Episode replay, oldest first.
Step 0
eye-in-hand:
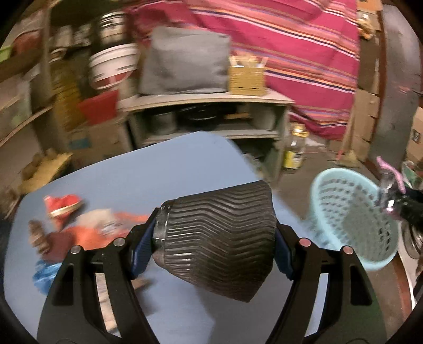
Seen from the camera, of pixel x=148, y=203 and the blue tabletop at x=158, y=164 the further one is the blue tabletop at x=158, y=164.
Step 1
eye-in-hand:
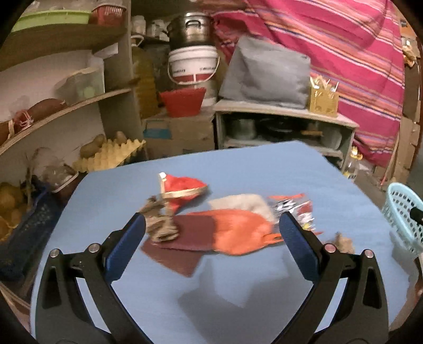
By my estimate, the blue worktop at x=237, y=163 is 40.3cm from the camera.
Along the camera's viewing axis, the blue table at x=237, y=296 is 15.2cm out.
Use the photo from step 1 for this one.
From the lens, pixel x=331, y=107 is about 60.1cm away.
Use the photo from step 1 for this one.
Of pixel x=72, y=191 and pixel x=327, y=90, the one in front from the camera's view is pixel x=72, y=191.
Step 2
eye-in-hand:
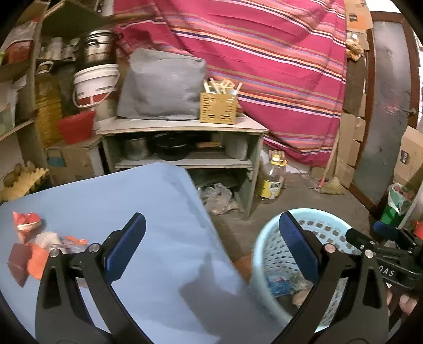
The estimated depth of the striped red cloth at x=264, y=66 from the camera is 86.4cm.
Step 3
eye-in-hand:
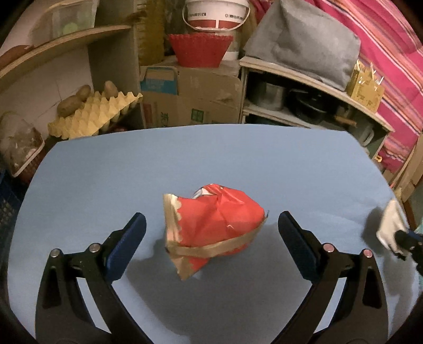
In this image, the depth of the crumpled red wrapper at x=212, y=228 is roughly 10.4cm.
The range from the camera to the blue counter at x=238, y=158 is 21.1cm.
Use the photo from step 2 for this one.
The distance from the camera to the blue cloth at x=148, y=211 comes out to 29.9cm.
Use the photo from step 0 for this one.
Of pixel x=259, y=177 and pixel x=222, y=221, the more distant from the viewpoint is pixel x=259, y=177.
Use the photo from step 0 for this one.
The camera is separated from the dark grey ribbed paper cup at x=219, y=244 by 8.2cm.
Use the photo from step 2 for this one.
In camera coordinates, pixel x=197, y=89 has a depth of 67.1cm.
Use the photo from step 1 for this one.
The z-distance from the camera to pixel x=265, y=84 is 71.1cm.
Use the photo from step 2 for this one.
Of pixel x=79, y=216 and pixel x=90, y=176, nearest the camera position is pixel x=79, y=216.
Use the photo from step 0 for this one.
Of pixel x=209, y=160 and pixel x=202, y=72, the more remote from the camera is pixel x=202, y=72.
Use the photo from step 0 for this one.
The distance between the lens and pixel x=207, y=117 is 77.1cm.
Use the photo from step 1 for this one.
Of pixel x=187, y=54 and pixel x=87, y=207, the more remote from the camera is pixel x=187, y=54.
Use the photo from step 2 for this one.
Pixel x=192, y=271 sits 19.8cm from the camera.
